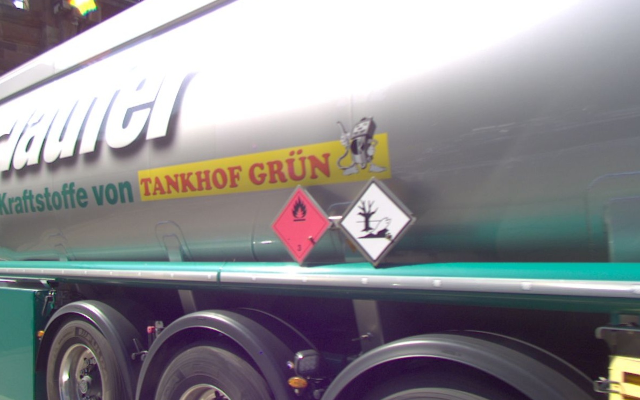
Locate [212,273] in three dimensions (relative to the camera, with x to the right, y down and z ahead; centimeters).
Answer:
(-55, 36, 268)

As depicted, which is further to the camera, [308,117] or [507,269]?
[308,117]

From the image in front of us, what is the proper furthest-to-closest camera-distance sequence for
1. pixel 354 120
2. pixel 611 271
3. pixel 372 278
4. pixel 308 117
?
pixel 308 117 → pixel 354 120 → pixel 372 278 → pixel 611 271

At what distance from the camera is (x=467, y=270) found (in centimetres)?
198

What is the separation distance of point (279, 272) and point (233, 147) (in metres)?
0.74

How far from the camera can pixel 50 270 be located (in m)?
3.78

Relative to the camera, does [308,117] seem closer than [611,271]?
No

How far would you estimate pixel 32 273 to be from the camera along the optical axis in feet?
13.0

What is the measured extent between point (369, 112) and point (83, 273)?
222 centimetres

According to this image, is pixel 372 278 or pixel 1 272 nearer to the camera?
pixel 372 278

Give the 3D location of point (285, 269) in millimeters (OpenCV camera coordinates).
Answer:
(-162, 310, 2468)

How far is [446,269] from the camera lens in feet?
6.65

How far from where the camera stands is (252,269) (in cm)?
263

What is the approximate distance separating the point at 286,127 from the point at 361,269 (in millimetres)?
784

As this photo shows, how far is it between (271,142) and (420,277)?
1033 millimetres

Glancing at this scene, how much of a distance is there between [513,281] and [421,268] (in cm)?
32

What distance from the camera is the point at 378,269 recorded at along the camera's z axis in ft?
7.15

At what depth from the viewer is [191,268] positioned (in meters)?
2.83

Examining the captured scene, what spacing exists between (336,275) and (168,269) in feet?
3.59

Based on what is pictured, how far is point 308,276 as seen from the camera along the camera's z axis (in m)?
2.35

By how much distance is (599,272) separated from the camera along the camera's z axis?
177 cm

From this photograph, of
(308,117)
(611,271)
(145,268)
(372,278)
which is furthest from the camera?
(145,268)

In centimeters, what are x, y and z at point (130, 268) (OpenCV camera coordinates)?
(-119, 41, 324)
